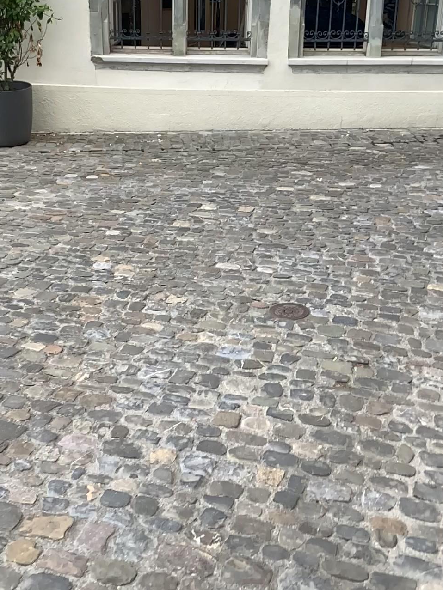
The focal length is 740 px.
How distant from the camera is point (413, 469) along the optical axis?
7.99ft

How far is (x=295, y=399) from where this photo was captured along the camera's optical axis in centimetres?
280

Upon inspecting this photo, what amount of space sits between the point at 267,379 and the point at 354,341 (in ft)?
1.67

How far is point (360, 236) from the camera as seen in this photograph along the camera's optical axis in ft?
14.4

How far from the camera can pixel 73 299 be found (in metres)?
3.62

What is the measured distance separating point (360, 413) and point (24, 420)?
121cm

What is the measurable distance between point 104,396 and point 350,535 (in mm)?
1084

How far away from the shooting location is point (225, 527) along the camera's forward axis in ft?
7.13

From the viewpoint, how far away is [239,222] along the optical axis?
4.64 m

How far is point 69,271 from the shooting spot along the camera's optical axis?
394 cm

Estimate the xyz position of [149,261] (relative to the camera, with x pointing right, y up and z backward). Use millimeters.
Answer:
(-397, 186, -4064)

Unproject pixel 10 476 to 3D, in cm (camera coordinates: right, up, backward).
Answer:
(-67, -58, -238)

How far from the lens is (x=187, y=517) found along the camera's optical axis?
7.26 feet

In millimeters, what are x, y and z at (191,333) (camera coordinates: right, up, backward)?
(-135, -172, -3287)

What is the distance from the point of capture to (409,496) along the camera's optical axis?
2316mm
